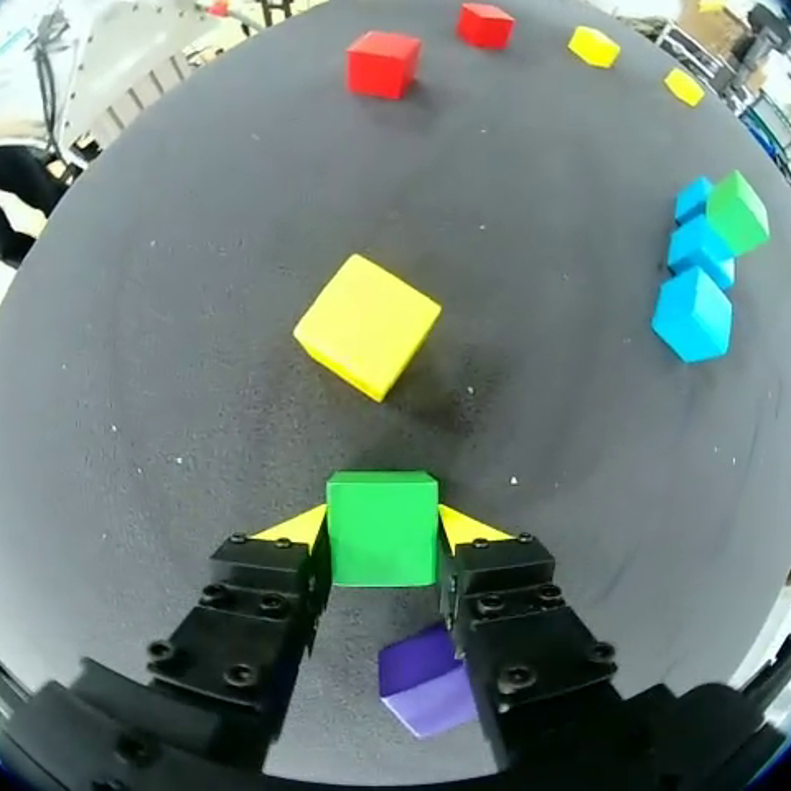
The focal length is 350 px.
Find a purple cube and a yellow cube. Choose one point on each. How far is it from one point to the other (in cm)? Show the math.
Purple cube: at (427, 679), depth ≈ 7.9 cm
Yellow cube: at (369, 325), depth ≈ 9.1 cm
Offset across the image ≈ 10.9 cm
Depth offset = 9.1 − 7.9 = 1.2 cm
Distance = √(offset across the image² + depth offset²) = √(10.9² + 1.2²) = 11.0 cm
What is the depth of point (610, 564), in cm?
11.4
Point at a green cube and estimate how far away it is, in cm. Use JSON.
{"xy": [383, 526], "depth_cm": 8.6}
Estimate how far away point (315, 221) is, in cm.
12.8
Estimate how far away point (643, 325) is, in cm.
12.9
